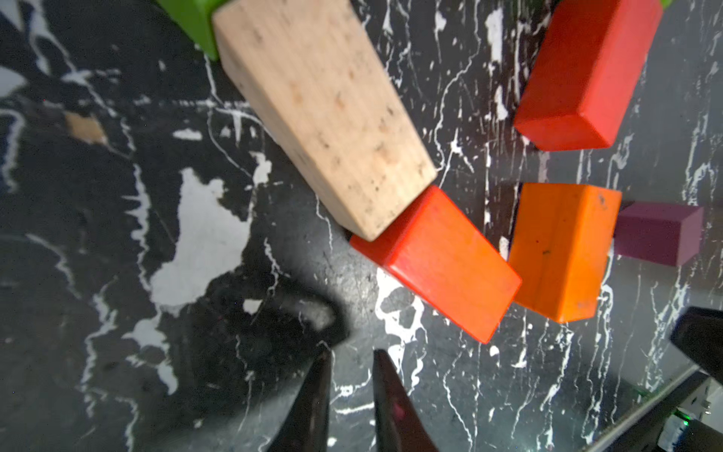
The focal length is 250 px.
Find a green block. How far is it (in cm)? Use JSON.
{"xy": [189, 14], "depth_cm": 5.7}
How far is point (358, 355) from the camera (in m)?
0.109
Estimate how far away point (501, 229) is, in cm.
13.1
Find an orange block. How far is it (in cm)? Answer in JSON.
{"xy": [433, 248], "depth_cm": 7.9}
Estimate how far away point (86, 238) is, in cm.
6.9
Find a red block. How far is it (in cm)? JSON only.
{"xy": [598, 38], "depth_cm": 9.7}
